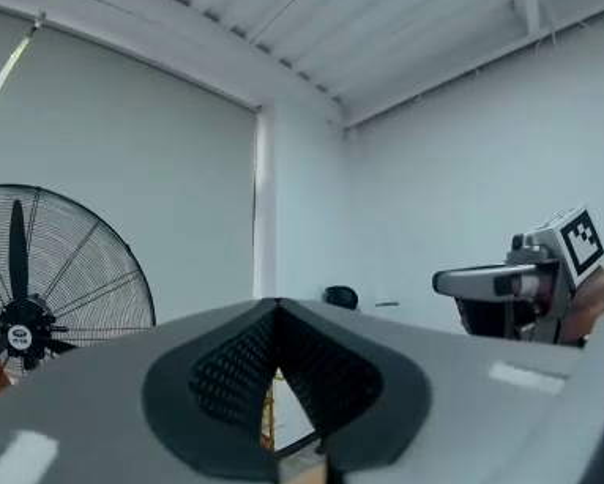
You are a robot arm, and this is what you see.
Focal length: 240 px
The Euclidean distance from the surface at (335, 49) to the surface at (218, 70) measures 3.1 feet.
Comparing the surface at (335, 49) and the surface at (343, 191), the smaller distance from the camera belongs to the surface at (335, 49).
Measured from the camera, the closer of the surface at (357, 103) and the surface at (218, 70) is the surface at (218, 70).
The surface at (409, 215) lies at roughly 6.5 feet from the camera.
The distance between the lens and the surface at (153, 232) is 3.7 feet.
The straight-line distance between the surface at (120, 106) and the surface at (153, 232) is 2.5 feet.
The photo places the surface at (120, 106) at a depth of 3.2 feet.
